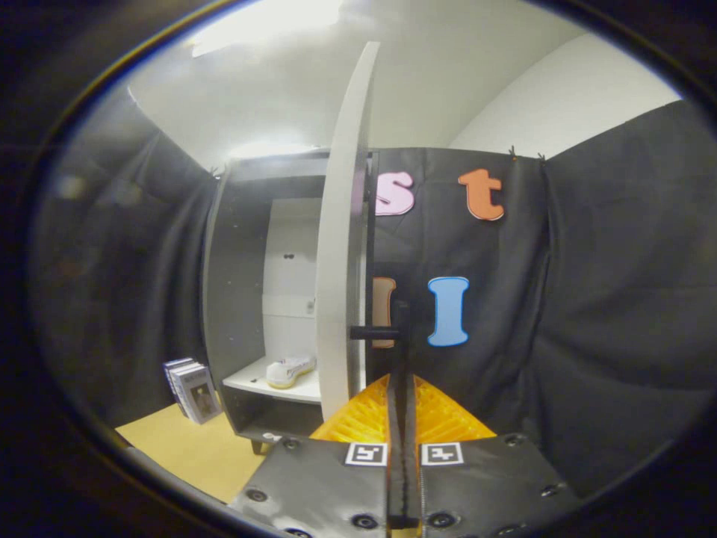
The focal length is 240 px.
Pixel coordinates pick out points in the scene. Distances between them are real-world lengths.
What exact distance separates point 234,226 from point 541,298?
1.13 metres

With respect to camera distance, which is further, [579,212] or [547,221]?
[547,221]

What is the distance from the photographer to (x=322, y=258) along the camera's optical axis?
0.13 m

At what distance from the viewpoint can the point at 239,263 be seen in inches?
24.63

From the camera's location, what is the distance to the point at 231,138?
184.3 cm

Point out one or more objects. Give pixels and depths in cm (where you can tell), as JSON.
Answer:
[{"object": "yellow floor", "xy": [181, 448]}, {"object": "pale shoe", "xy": [289, 370], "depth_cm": 52.2}, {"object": "black cloth wall", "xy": [593, 299], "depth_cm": 54.1}, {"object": "white shelf", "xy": [256, 384], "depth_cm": 49.2}, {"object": "shoe cabinet", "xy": [241, 299], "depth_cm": 63.9}]

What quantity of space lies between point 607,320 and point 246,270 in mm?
1157

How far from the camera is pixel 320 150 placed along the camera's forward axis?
449 millimetres

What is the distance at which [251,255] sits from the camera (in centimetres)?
69.6

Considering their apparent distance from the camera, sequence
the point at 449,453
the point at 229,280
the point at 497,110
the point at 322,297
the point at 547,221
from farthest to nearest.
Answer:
the point at 497,110, the point at 547,221, the point at 229,280, the point at 322,297, the point at 449,453

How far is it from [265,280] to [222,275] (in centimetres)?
24.7

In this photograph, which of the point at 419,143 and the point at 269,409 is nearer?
the point at 269,409

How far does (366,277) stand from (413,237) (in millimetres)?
517

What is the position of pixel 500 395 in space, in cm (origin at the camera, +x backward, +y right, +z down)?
(-80.1, 59.6, 64.4)

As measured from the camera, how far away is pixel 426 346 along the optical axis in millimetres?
882

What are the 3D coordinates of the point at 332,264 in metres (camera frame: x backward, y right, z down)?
(-0.125, -0.013, -0.002)

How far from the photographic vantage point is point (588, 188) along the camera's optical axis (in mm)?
559

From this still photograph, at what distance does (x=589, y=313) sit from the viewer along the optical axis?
54.7cm
